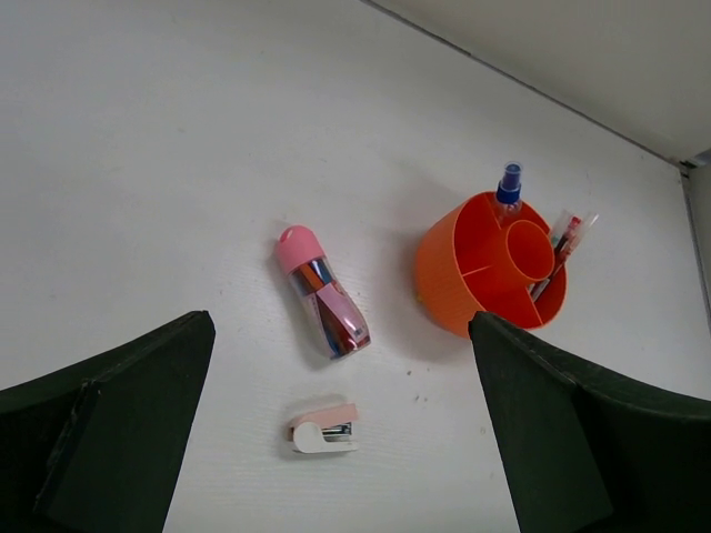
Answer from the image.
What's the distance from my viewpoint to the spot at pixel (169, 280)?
about 38.3cm

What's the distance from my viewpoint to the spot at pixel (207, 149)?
about 43.4cm

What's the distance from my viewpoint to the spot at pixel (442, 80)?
about 61.3cm

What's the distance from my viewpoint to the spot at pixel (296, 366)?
about 40.7cm

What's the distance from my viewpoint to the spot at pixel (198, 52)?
about 46.2cm

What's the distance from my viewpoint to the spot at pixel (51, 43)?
about 40.1cm

